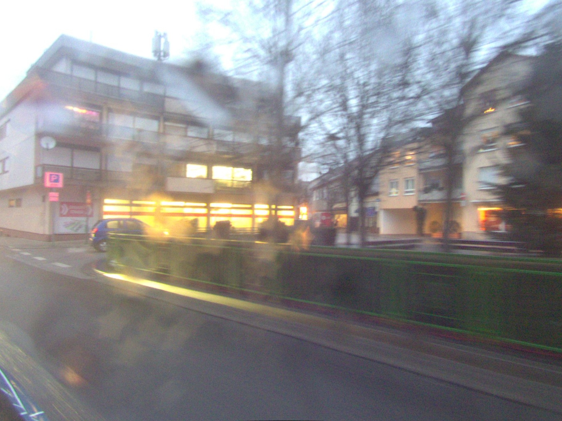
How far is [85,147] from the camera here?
24.4m

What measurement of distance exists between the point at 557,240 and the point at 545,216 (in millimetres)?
1443

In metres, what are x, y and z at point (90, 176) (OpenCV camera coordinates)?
(-13.31, -2.33, 24.61)

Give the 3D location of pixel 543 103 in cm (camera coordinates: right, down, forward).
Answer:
(348, -138, 459)

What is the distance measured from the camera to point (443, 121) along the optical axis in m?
7.55

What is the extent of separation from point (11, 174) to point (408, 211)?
116 ft

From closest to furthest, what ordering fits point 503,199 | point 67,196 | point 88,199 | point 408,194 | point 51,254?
point 503,199, point 51,254, point 88,199, point 67,196, point 408,194

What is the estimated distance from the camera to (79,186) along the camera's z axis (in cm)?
2316

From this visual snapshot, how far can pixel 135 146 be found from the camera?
24.9 m

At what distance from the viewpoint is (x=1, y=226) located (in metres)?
33.2

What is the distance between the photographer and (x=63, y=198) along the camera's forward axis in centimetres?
2370

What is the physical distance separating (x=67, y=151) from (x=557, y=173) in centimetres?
2622

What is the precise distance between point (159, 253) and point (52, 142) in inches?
723

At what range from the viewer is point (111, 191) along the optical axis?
25592 millimetres

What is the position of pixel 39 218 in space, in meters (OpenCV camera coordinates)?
(-16.75, 0.51, 24.52)

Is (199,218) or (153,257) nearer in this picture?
(153,257)

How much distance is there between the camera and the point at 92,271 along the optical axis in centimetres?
1009

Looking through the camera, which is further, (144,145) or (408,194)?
(408,194)

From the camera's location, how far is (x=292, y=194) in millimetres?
31767

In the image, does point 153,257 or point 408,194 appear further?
point 408,194

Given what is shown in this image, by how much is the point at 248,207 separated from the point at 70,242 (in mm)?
13493

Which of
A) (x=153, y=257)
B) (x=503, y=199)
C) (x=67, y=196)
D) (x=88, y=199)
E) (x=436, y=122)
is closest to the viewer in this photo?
(x=436, y=122)

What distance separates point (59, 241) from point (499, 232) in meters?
25.0
